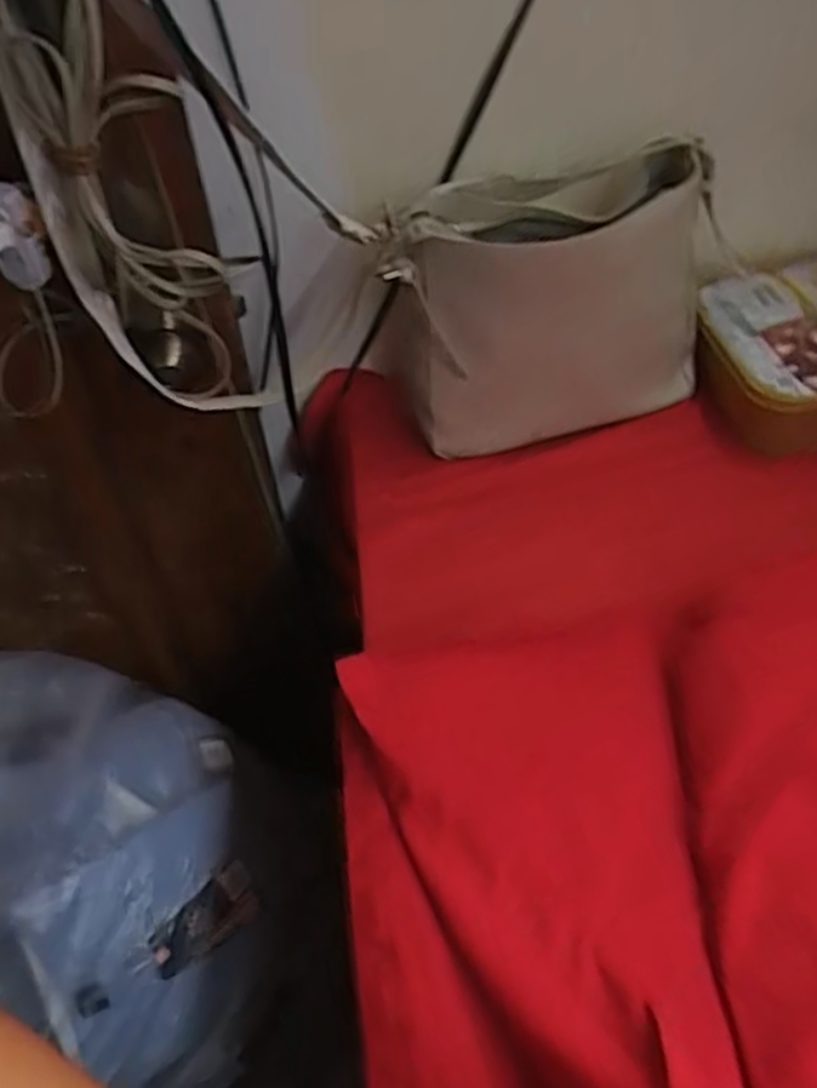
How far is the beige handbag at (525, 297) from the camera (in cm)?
73.1
